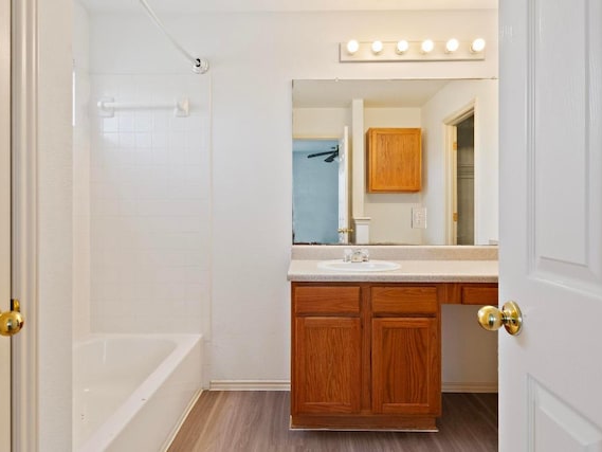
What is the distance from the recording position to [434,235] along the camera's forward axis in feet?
8.83

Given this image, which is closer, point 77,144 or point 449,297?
point 449,297

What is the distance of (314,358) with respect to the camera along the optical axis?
2.13 metres

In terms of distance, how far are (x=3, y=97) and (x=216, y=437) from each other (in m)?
1.86

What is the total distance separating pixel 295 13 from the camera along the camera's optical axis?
271cm

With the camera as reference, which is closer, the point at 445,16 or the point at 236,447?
the point at 236,447

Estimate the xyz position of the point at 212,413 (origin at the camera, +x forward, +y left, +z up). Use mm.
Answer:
(2394, 504, -1061)

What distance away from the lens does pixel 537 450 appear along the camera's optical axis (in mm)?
756

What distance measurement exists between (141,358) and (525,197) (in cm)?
250

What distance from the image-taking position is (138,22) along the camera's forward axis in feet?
8.96

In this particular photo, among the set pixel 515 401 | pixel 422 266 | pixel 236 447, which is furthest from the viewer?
pixel 422 266

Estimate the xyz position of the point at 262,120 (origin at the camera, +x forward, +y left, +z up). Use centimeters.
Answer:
(274, 25, 69)

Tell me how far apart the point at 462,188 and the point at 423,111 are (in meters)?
0.55

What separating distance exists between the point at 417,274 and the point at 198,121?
166 centimetres

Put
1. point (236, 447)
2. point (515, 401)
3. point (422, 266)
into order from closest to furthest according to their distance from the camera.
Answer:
point (515, 401), point (236, 447), point (422, 266)

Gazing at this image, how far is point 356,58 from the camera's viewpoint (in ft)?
8.84

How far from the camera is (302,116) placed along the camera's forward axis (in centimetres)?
272

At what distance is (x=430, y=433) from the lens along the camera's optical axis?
218 cm

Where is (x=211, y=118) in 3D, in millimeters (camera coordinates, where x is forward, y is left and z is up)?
(2730, 581, 698)

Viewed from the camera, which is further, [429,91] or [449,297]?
[429,91]

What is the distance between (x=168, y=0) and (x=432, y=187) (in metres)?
2.00

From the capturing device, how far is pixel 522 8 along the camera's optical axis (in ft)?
2.62

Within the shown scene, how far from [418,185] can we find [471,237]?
468mm
